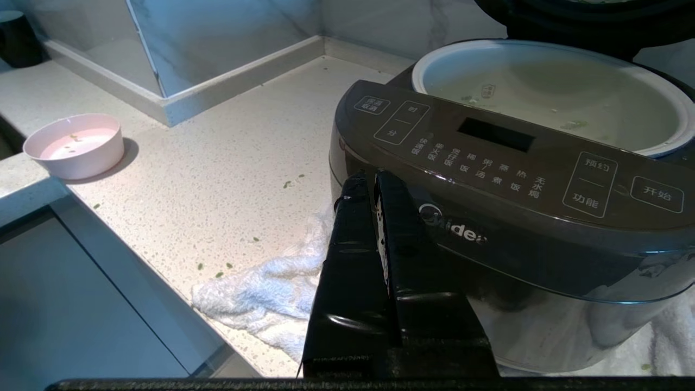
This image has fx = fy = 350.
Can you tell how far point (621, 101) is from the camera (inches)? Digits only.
14.2
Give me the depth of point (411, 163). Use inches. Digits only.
7.9
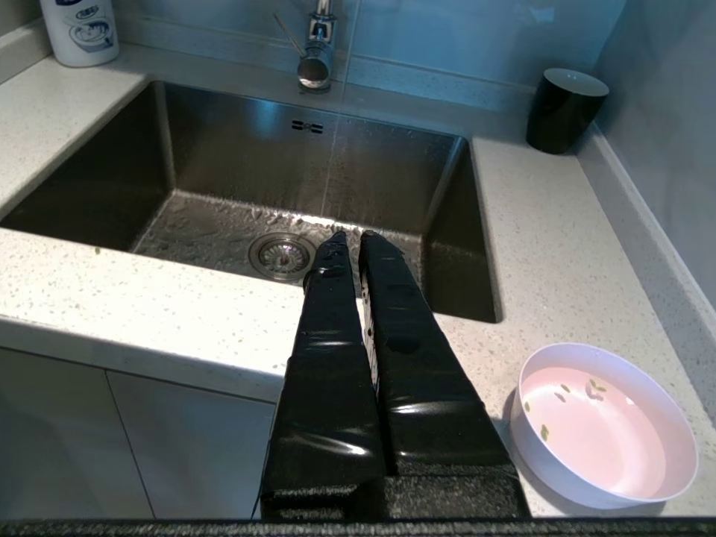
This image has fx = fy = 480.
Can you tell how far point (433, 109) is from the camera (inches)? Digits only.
30.8
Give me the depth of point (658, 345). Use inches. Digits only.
18.6
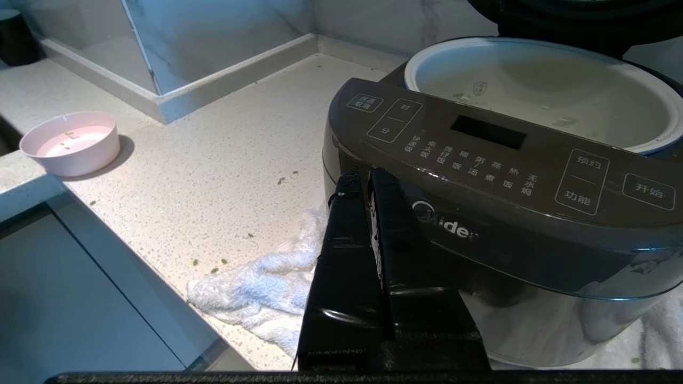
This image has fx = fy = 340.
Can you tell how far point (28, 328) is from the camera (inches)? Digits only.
23.1
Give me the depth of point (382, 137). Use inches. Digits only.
8.4
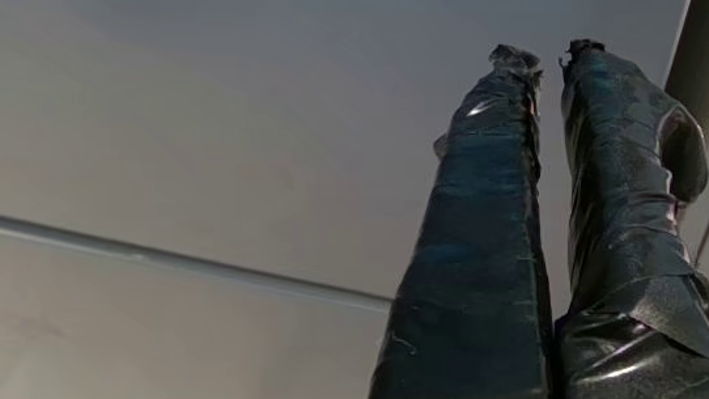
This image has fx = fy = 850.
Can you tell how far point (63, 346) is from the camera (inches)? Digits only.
23.0
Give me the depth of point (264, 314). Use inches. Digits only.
19.0
